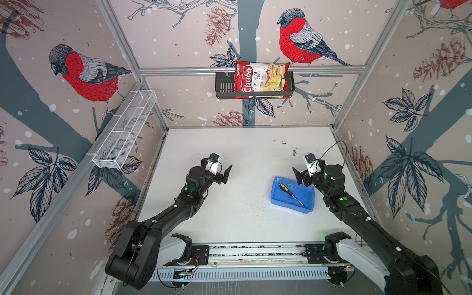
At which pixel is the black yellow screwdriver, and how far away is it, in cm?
(284, 187), 91.9 cm
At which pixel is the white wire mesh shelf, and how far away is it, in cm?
(122, 137), 76.3 cm
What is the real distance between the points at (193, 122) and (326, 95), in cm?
88.6
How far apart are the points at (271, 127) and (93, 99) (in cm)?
97.8
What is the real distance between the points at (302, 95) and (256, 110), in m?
0.300
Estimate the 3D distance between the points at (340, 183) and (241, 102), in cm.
73.5
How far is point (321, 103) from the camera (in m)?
1.143
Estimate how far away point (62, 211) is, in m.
0.524
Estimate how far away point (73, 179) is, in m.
0.579
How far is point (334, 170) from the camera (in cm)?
62.7
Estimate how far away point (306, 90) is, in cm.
106.9
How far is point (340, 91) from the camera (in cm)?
107.2
